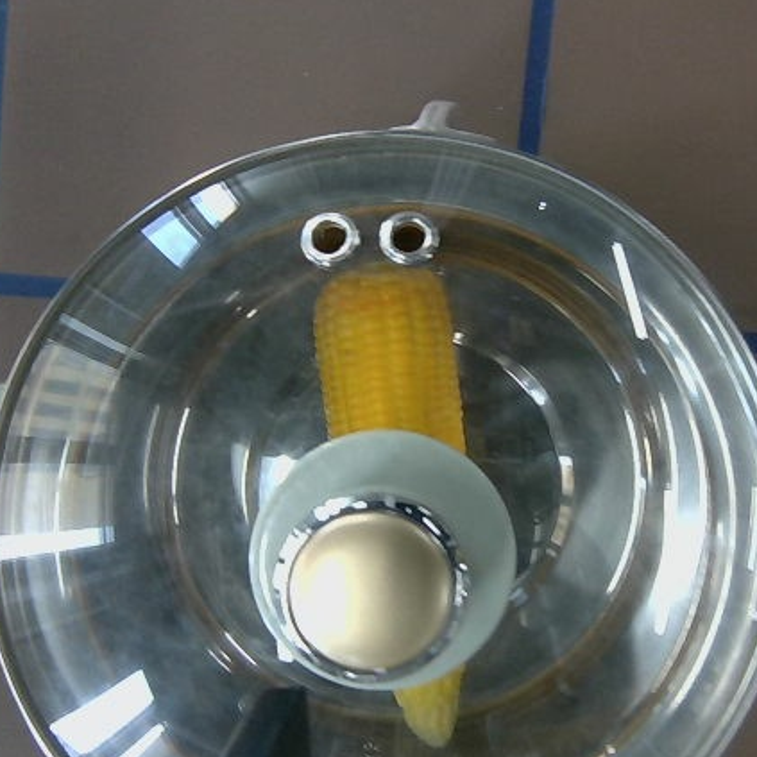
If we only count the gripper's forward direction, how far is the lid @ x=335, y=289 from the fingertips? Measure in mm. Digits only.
134

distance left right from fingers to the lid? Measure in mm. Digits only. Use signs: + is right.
-67

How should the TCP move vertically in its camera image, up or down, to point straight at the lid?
up

